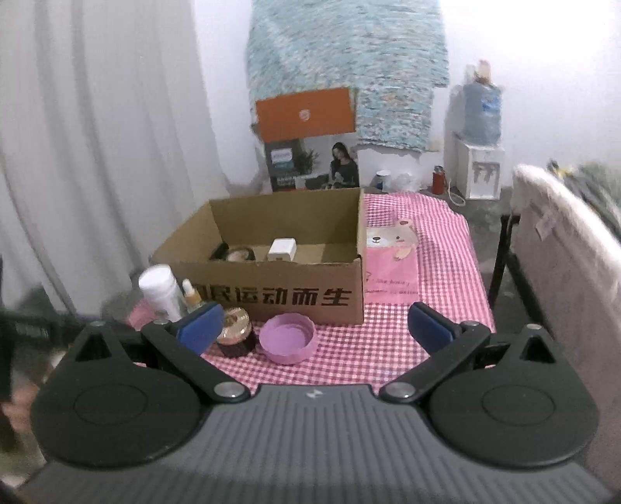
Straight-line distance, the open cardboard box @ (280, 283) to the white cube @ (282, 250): 16 centimetres.
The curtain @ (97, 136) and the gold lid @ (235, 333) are 129 centimetres apart.
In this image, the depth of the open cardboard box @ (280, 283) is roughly 38 centimetres.
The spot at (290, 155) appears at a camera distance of 138 centimetres.
